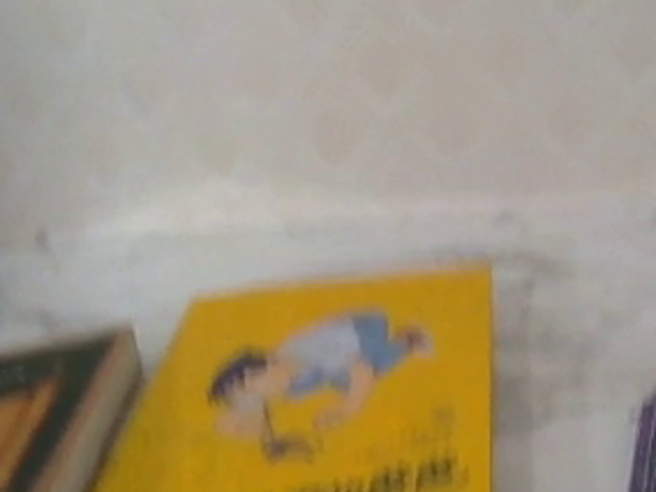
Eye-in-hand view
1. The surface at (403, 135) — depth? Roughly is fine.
19 inches or so.
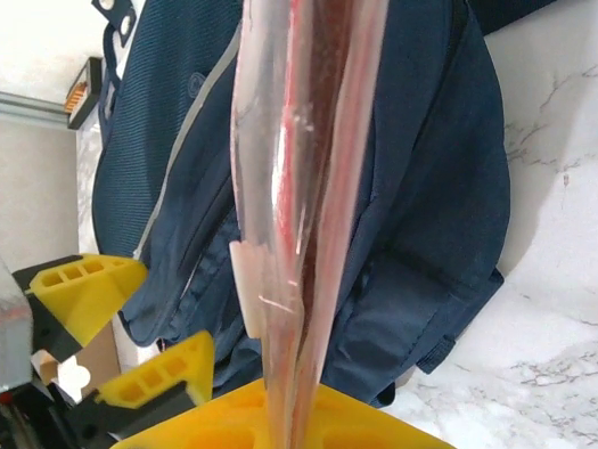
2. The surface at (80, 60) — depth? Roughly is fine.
29 inches or so.
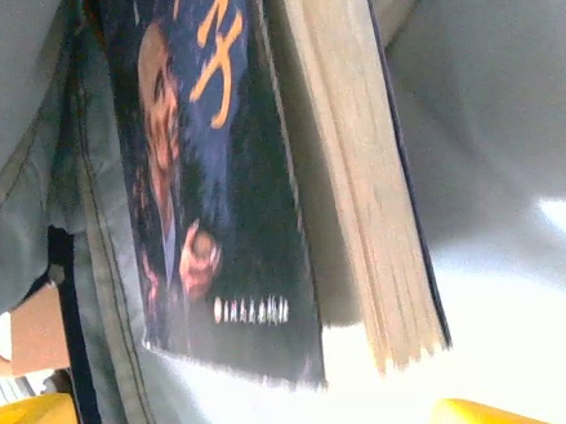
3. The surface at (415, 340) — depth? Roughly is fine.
4 inches or so.
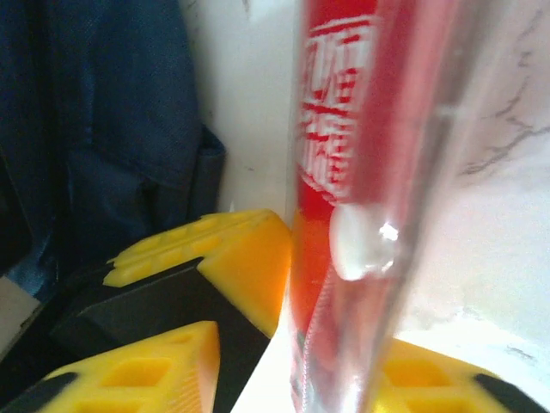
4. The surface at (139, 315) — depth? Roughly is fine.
4 inches or so.
